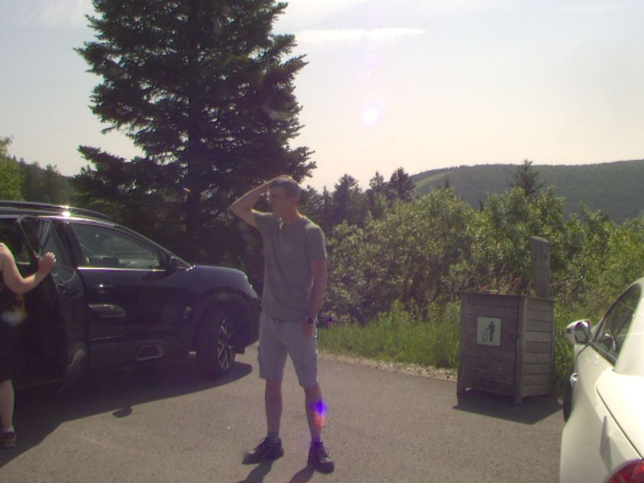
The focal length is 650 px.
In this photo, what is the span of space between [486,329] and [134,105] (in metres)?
11.8

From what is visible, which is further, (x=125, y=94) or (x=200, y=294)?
(x=125, y=94)

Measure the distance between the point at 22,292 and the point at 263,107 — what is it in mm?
12047

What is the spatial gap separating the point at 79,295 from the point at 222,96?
10.3m

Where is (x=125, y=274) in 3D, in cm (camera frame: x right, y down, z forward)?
(-176, 28, 590)

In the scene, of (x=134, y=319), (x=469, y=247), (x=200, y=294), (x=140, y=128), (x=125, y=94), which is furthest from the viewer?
(x=469, y=247)

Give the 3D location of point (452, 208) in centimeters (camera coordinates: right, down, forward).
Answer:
(435, -107, 2151)

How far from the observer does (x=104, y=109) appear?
652 inches

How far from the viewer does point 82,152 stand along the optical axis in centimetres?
1660

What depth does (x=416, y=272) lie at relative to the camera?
74.6 ft

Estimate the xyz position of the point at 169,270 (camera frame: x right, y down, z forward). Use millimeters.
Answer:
(-1433, 259, 6180)

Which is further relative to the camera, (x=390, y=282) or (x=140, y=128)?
(x=390, y=282)

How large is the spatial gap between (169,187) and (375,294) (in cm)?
786

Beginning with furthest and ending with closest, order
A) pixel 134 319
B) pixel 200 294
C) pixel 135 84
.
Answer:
pixel 135 84 > pixel 200 294 > pixel 134 319

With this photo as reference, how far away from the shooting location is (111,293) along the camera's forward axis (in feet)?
19.0

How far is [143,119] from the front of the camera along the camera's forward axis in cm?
1585

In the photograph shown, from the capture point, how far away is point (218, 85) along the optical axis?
14.5m

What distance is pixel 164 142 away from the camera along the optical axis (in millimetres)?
14764

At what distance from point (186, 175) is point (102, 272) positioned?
10.4 metres

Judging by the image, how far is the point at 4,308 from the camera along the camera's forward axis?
4353mm

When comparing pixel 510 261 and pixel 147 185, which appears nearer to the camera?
pixel 147 185

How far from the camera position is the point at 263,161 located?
15.2 meters

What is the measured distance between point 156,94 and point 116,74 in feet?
7.45
